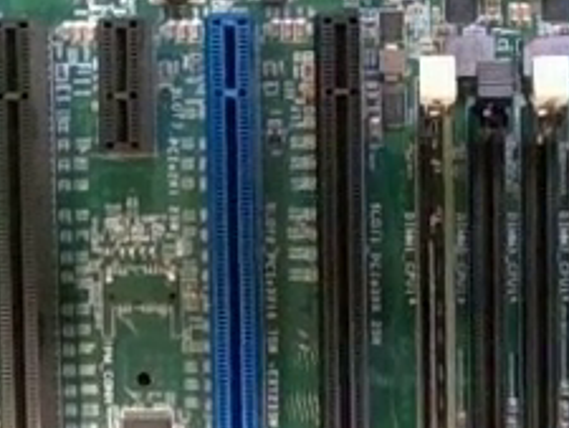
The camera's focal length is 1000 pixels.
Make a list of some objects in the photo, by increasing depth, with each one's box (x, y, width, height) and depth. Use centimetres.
1. white plastic connector: [417, 53, 41, 58], 17.7 cm
2. black expansion slot: [96, 18, 63, 139], 18.6 cm

